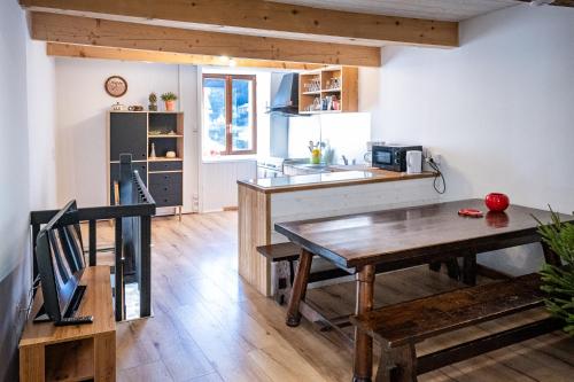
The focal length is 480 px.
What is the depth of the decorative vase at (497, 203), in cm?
363.1
